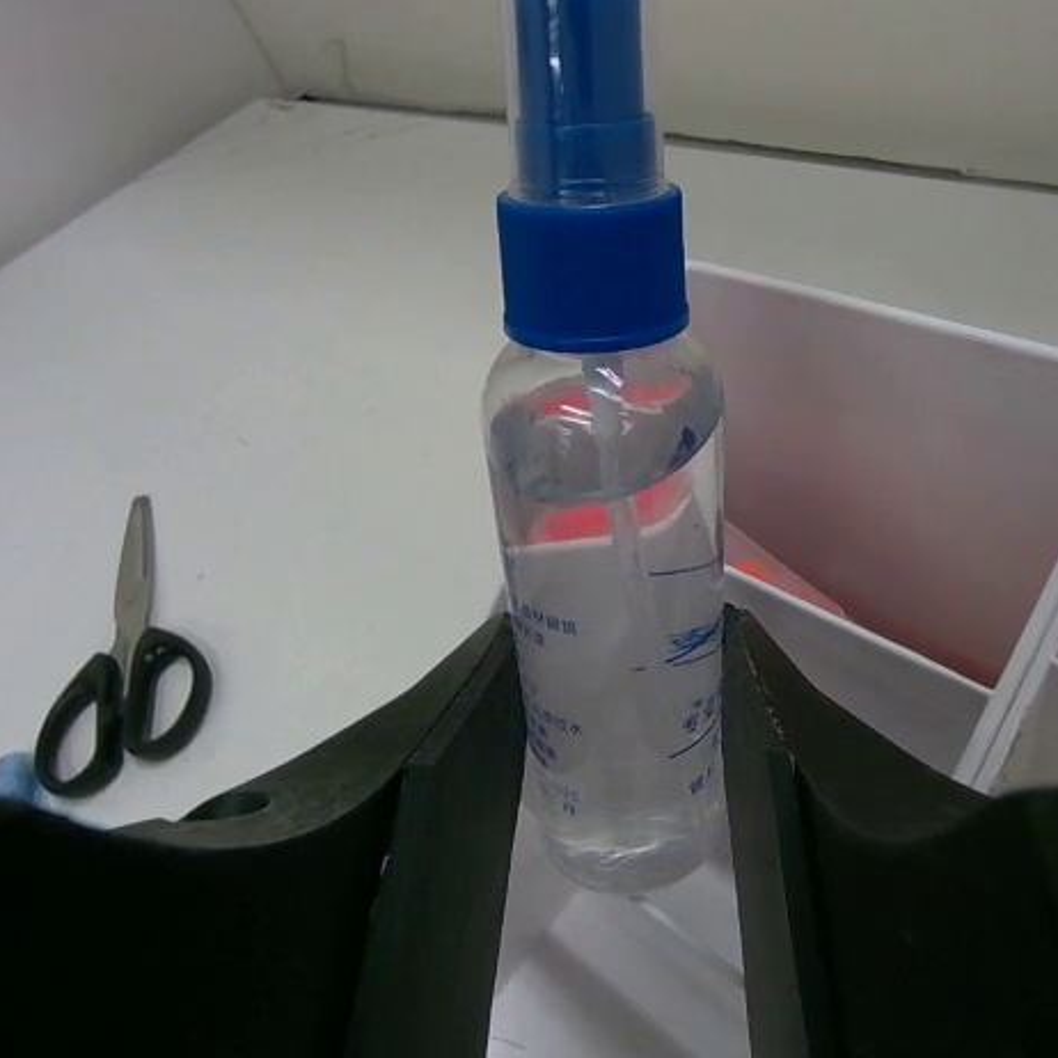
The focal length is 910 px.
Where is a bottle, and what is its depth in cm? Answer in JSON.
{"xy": [601, 404], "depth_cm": 10.3}
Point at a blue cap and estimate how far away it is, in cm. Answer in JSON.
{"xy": [591, 209], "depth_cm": 9.6}
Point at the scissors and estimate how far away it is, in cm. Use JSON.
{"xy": [117, 681], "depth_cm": 33.5}
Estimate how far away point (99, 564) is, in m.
0.392
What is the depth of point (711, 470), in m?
0.118
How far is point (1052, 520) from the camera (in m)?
0.156
